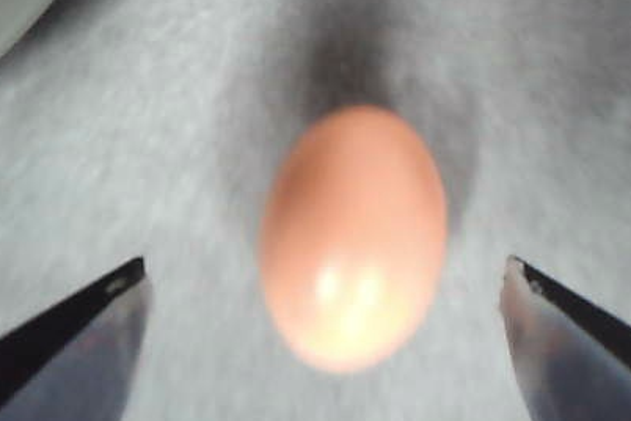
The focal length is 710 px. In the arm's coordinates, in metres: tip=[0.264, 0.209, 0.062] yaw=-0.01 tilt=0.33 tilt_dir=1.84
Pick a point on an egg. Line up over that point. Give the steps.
Egg: at (357, 236)
Spot straight below the gripper: (334, 258)
Offset right in the image ~ 0.005 m
Offset up in the image ~ 0.005 m
Image right, in the arm's axes = (cos(yaw), sin(yaw)) = (cos(-0.01), sin(-0.01)) = (1.000, -0.010)
Image up, in the arm's axes = (-sin(yaw), cos(yaw)) = (0.010, 1.000)
Move = offset right * image right + offset up * image up = 0.005 * (1.000, -0.010) + 0.005 * (0.010, 1.000) = (0.005, 0.005) m
Target = tip + move = (0.264, 0.209) + (0.005, 0.005) = (0.269, 0.214) m
Length of the move = sqrt(0.005**2 + 0.005**2) = 0.007 m
Already lined up (within 0.02 m)? 0.007 < 0.02, so yes
